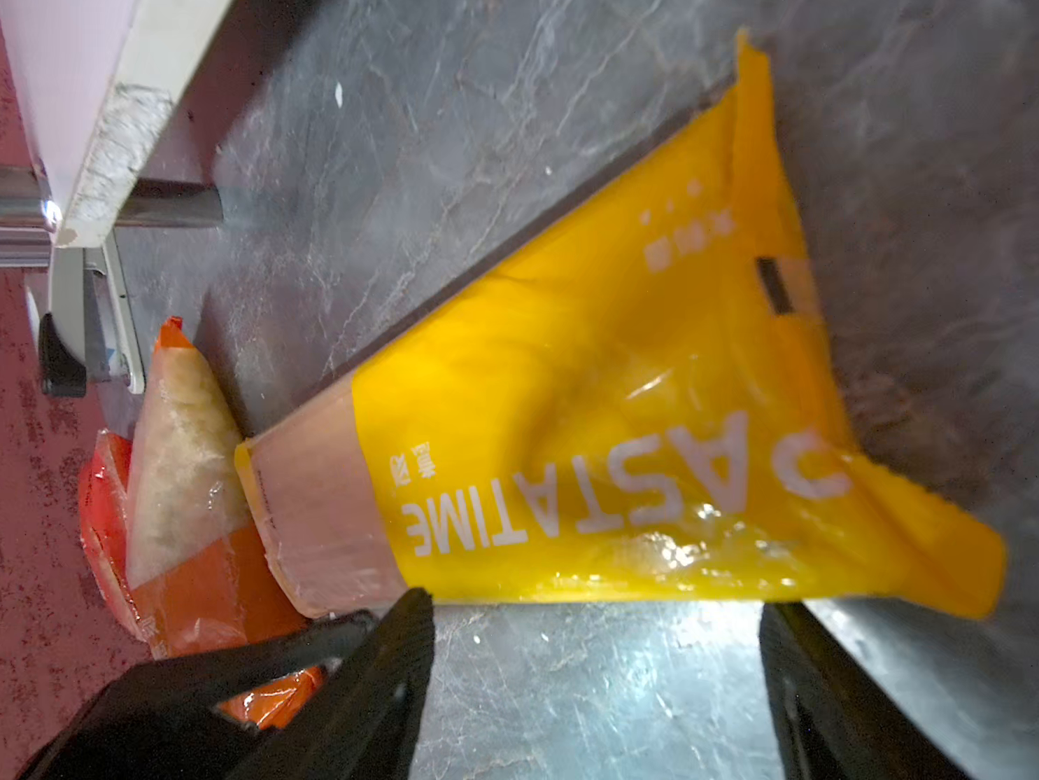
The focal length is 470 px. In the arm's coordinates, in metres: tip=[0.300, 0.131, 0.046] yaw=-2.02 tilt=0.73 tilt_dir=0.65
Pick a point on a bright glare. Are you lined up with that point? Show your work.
Bright glare: at (721, 629)
Spot straight below the gripper: (607, 596)
Offset right in the picture ~ 0.015 m
Offset up in the picture ~ -0.017 m
Picture right, in the arm's axes = (cos(yaw), sin(yaw)) = (cos(-2.02), sin(-2.02)) = (-0.434, -0.901)
Picture up, in the arm's axes = (-sin(yaw), cos(yaw)) = (0.901, -0.434)
Move = offset right * picture right + offset up * picture up = 0.015 * (-0.434, -0.901) + (-0.017) * (0.901, -0.434) = (-0.022, -0.006) m
Target = tip + move = (0.300, 0.131) + (-0.022, -0.006) = (0.278, 0.125) m
Length of the move = sqrt((-0.022)**2 + (-0.006)**2) = 0.023 m
Lined up (within 0.02 m)? 0.023 >= 0.02, so no
